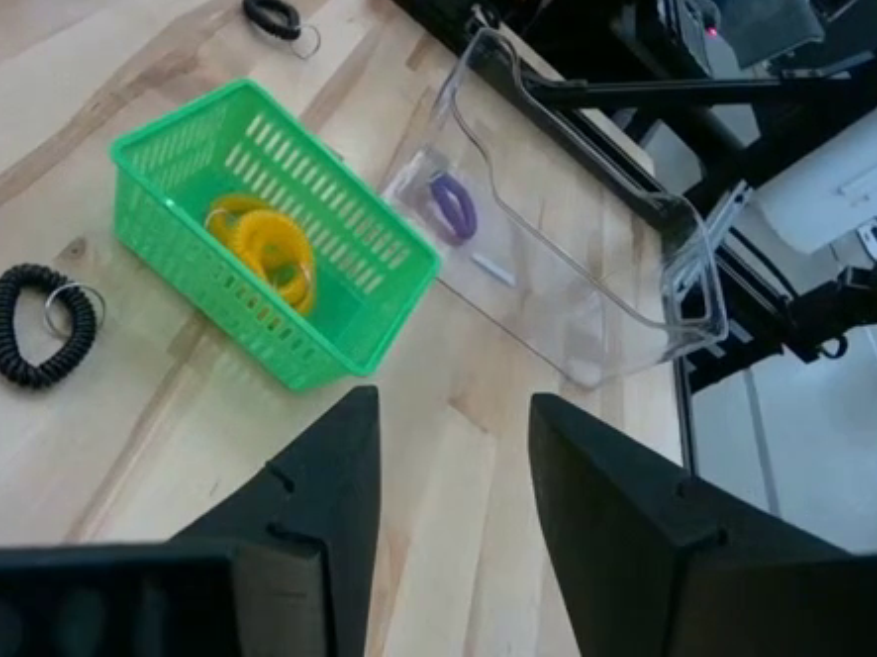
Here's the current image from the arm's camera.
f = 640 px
Vertical direction of the small green basket @ (x=230, y=145) from the black spring keychain @ (x=36, y=278) in the frame: up
To reach the black spring keychain @ (x=36, y=278), the orange-yellow coiled keychain @ (x=256, y=232) would have to move horizontally in the image, toward the left.
Best lateral move for the gripper to clear the small green basket @ (x=230, y=145): right.
